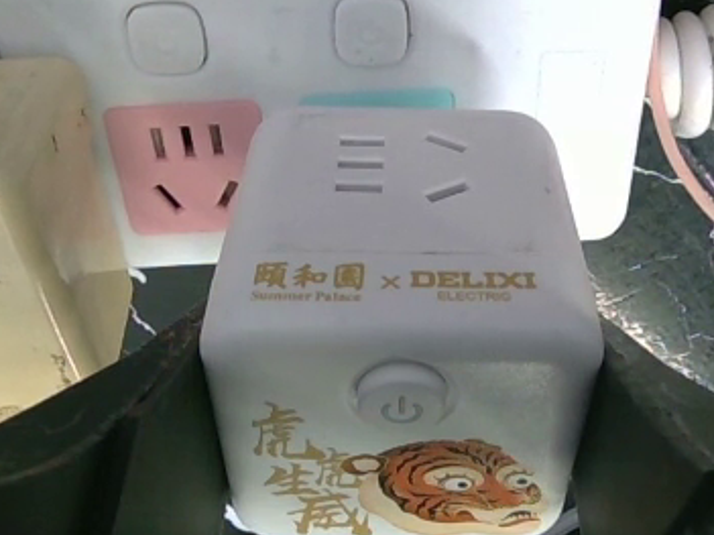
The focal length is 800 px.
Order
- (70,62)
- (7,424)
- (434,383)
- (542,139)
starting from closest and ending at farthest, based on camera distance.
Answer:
(7,424), (434,383), (542,139), (70,62)

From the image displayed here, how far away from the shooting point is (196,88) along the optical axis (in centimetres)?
16.7

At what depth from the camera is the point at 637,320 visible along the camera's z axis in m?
0.254

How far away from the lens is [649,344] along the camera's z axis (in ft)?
0.861

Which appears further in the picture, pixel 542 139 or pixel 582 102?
pixel 582 102

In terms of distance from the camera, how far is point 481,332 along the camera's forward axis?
105 millimetres

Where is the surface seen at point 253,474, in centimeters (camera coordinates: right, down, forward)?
(-1.5, 3.1, 12.4)

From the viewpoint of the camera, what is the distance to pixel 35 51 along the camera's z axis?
16.1 cm

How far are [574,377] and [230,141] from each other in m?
0.098

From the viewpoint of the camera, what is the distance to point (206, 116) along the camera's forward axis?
6.74 inches

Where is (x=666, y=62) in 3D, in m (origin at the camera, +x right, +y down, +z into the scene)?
(0.070, -0.047, 0.173)

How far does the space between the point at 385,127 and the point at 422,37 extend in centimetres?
3.3

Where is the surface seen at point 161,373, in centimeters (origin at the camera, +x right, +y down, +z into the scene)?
(-2.4, 1.3, 10.2)

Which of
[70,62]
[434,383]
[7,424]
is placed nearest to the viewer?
[7,424]

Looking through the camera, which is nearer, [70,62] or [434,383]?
[434,383]

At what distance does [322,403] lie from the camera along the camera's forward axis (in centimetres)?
11.3

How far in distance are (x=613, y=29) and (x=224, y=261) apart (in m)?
0.098

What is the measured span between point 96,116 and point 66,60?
0.049 ft

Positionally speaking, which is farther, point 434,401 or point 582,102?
point 582,102

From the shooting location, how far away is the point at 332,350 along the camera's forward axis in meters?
0.107

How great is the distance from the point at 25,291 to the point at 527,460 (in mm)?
89

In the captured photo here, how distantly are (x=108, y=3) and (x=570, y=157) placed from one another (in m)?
0.105

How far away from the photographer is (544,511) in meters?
0.128
